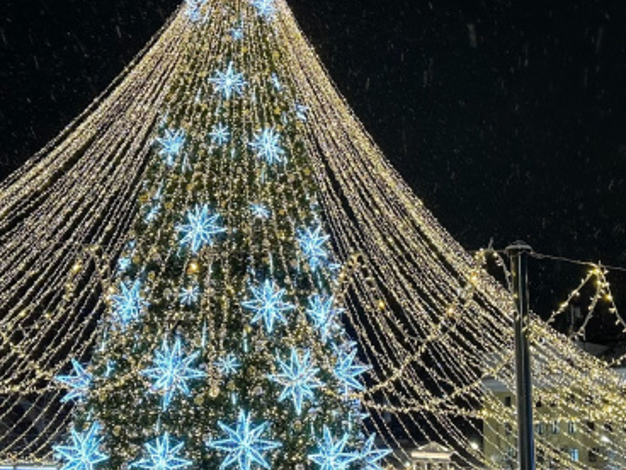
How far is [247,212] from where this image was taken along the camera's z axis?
1949 cm

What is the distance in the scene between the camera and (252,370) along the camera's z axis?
1849 cm

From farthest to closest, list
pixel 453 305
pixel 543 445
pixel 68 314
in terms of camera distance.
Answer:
1. pixel 543 445
2. pixel 68 314
3. pixel 453 305

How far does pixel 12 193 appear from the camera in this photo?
1700 cm

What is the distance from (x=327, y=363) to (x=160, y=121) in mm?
5980

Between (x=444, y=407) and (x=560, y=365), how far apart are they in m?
6.04

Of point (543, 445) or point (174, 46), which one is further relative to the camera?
point (543, 445)

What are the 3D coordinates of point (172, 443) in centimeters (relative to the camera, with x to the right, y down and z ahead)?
(-264, 391, 1834)

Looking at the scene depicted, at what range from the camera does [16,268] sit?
18.4m

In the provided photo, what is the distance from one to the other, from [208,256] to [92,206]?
8.37 ft

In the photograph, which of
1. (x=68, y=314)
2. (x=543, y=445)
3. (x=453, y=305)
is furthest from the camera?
(x=543, y=445)

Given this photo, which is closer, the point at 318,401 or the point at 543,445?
the point at 318,401

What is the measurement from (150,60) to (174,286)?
14.4 ft

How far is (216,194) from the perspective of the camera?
1951cm

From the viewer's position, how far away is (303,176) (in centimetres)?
2003

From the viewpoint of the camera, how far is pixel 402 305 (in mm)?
19638

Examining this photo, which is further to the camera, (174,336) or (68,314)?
(68,314)

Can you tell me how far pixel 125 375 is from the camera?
1856cm

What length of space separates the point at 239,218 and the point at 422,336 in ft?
17.6

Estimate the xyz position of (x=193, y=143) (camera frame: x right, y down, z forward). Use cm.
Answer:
(-244, -185, 1998)

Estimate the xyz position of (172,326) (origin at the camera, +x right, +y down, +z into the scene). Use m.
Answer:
(-2.70, 1.75, 18.84)

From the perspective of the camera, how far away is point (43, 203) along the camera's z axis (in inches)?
736

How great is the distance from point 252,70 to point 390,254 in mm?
4982
